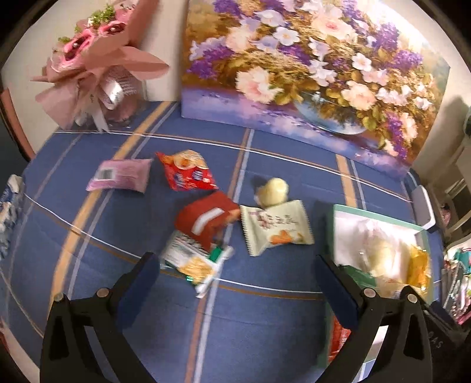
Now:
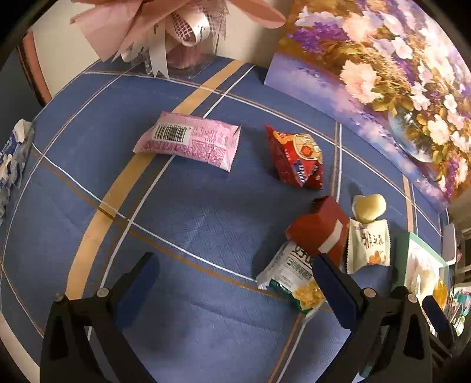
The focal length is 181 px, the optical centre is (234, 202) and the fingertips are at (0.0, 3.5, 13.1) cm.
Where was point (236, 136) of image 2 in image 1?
[147, 166]
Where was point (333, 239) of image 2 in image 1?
[202, 222]
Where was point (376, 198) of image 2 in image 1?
[273, 182]
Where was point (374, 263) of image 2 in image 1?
[284, 242]
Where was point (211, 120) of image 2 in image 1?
[132, 160]
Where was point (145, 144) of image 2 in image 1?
[92, 184]
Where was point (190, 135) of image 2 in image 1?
[115, 173]
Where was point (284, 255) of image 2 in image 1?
[170, 240]
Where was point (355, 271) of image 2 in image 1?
[260, 253]
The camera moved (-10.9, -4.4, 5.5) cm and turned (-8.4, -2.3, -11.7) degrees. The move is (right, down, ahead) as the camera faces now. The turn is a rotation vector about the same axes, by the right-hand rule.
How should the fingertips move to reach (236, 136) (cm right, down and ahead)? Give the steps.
Same point in image 1: (147, 166)
Lens distortion: too large to triangulate
Estimated depth ~ 18.6 cm
Right of the camera ~ 0.2 cm
Down from the camera ~ -7.0 cm
From the fingertips = (right, down, depth) - fingertips = (0.2, -7.0, 18.6) - (0.0, 3.5, 13.1) = (0.2, -10.5, 5.5) cm
Between the fingers? no
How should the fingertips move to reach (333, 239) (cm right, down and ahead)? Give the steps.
Same point in image 1: (202, 222)
Lens distortion: too large to triangulate
Estimated depth ~ 13.2 cm
Right of the camera ~ 8.1 cm
Down from the camera ~ 3.1 cm
From the fingertips = (right, down, depth) - fingertips = (8.1, 3.1, 13.2) - (0.0, 3.5, 13.1) = (8.1, -0.4, 0.1) cm
Between the fingers? no
